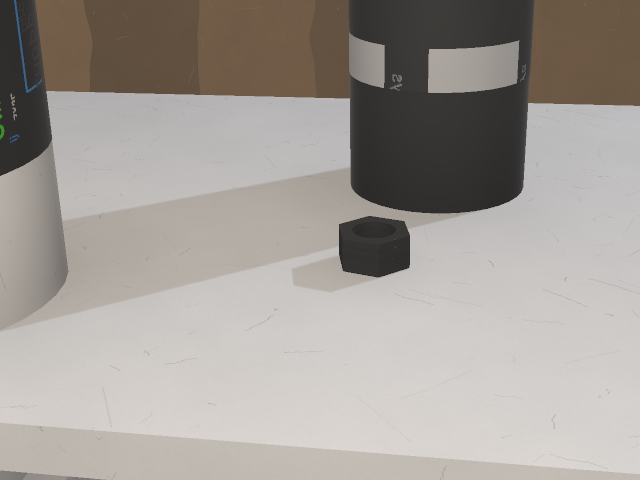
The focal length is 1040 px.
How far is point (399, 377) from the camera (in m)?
0.243
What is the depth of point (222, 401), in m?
0.234
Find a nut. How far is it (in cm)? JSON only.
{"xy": [374, 246], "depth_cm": 29.0}
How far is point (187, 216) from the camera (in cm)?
34.0
